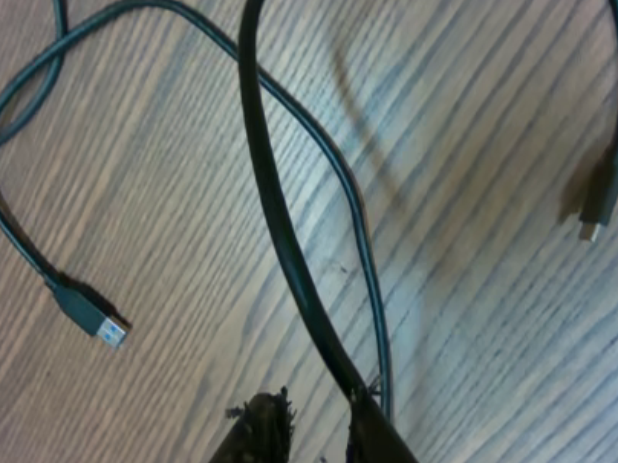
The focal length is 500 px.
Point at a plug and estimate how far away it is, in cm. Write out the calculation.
Location: (86, 306)
Endpoints: (58, 282), (123, 340)
Apparent size = √((123 - 58)² + (340 - 282)²) = 87 px
Real size ≈ 4.3 cm
Depth = focal length · real size / apparent size = 500 · 4.3 / 87 = 24.7 cm
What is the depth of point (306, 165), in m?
0.214
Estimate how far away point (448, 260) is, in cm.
21.0
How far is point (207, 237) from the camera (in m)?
0.229
